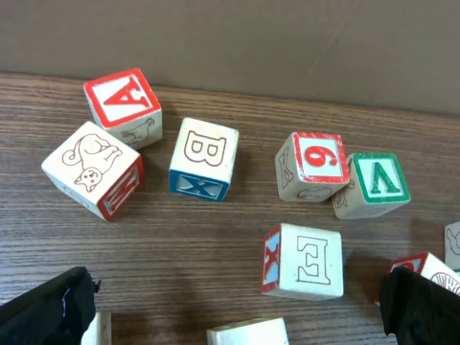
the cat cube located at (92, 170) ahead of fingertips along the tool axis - 2 inches
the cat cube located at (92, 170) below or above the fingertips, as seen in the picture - above
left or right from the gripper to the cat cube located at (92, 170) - left
